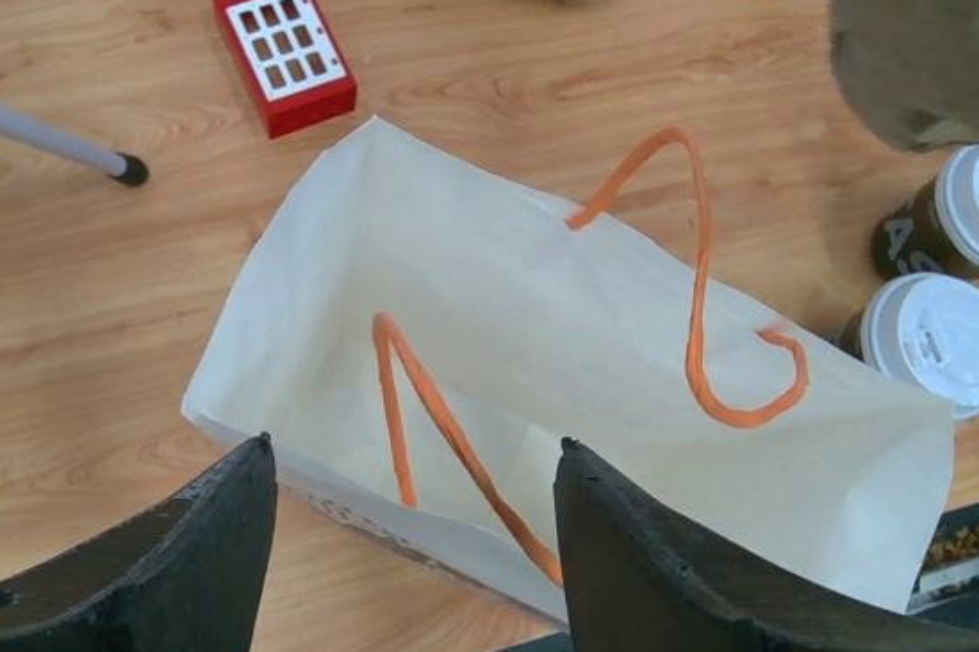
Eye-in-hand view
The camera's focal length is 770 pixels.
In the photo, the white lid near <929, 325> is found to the right of the gripper.
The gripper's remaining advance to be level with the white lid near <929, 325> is 22 cm.
